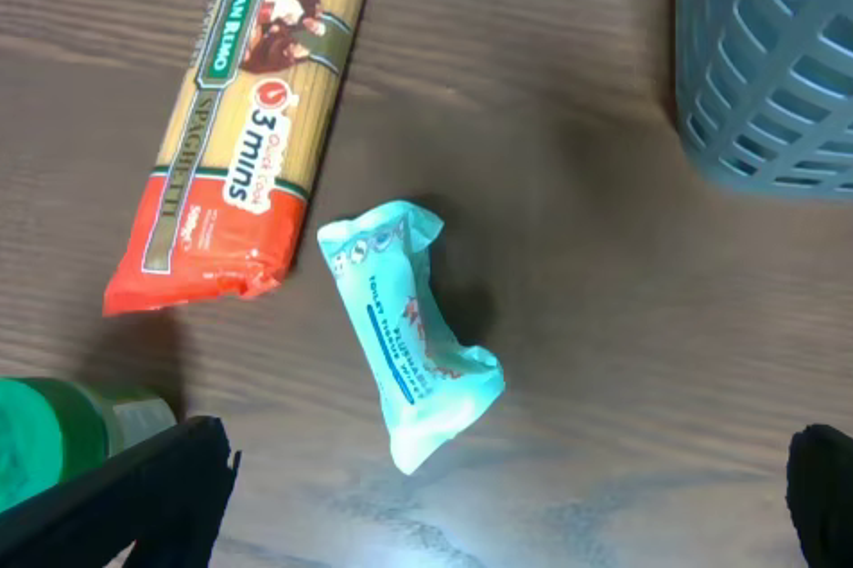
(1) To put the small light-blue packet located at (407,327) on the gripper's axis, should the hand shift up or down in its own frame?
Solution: down
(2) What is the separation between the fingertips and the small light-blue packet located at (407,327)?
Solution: approximately 0.163 m
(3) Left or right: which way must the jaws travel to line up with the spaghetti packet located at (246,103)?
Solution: left
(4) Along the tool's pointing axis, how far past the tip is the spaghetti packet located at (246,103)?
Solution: approximately 0.242 m
